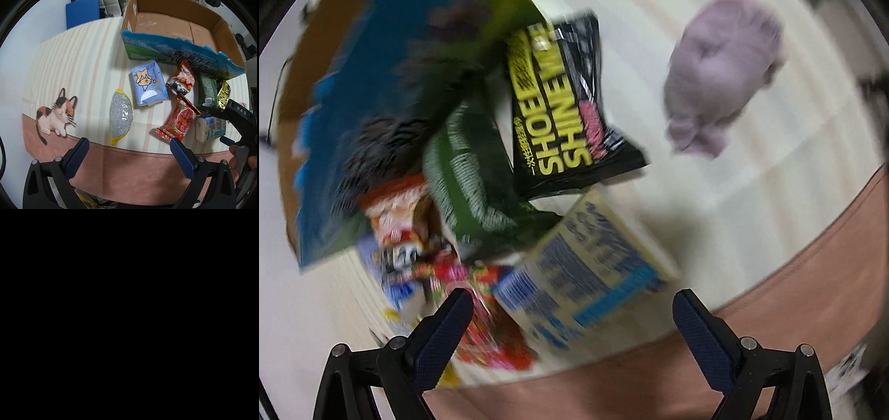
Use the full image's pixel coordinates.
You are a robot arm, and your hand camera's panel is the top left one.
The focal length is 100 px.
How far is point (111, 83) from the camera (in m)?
0.252
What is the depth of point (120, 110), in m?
0.242
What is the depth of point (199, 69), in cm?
19.8
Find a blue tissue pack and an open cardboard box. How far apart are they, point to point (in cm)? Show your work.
Blue tissue pack: at (148, 86), depth: about 21.1 cm
Open cardboard box: at (180, 40), depth: about 12.2 cm
Offset in the image plane: about 8.0 cm
Depth offset = 21.1 - 12.2 = 8.9 cm
Straight-line distance = sqrt(offset in the image plane^2 + depth offset^2) = sqrt(8.0^2 + 8.9^2) = 12.0 cm
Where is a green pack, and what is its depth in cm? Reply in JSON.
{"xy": [206, 89], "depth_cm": 18.7}
